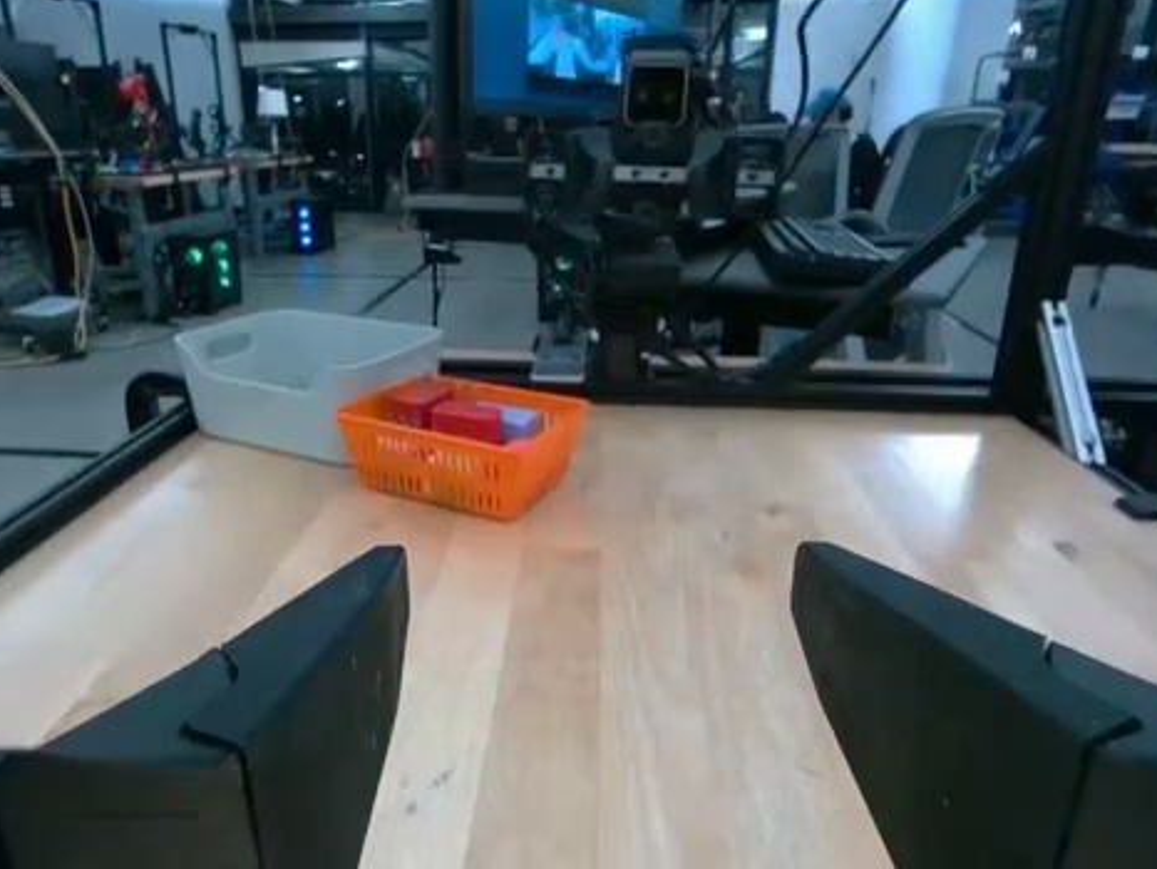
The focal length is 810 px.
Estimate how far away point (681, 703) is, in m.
0.36
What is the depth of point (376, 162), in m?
5.44
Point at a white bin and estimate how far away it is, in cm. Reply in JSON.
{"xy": [281, 363], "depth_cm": 77.1}
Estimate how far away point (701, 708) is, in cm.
35.6
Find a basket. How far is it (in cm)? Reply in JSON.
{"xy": [485, 480], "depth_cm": 51.9}
